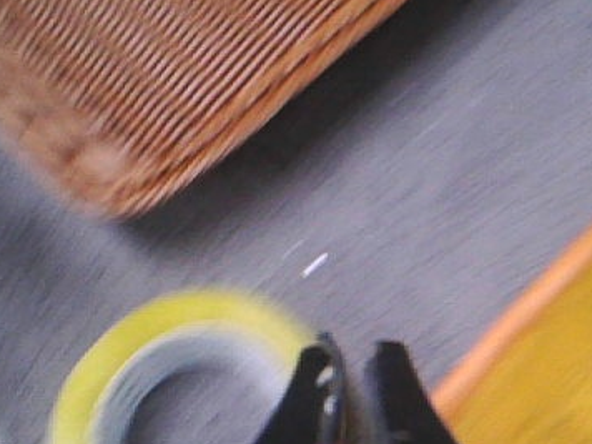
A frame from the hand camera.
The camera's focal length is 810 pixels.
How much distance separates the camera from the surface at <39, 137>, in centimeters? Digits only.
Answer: 35.0
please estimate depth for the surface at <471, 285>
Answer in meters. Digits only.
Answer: 0.389
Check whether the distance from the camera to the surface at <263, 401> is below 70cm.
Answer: Yes.
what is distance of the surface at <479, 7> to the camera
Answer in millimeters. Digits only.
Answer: 449
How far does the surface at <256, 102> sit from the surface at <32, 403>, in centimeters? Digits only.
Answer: 16.6
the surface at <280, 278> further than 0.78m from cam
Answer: No.
